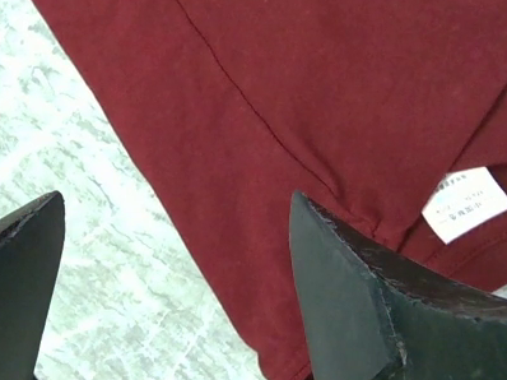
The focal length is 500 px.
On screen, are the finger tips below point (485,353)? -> No.
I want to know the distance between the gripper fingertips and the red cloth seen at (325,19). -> Close to 126 millimeters.
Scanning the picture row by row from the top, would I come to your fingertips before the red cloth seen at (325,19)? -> No.
